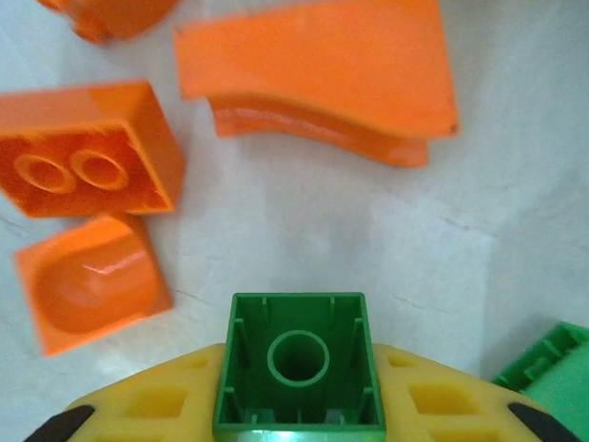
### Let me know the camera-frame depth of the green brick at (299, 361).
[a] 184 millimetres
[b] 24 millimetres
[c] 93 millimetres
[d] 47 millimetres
c

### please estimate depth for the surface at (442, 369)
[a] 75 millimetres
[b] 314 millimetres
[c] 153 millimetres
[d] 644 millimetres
a

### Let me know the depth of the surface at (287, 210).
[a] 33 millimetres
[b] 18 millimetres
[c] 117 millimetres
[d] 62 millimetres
c

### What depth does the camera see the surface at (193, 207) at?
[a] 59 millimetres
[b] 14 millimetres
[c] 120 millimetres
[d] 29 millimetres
c

